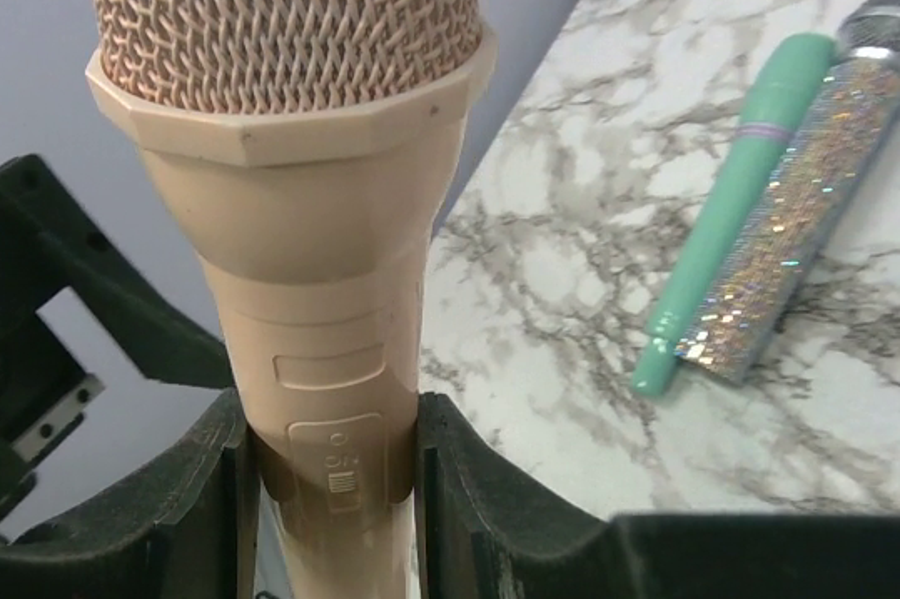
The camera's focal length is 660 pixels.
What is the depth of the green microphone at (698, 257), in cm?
39.3
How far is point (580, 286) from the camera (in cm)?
50.8
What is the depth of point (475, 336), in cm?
59.1
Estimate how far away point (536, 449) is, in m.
0.48
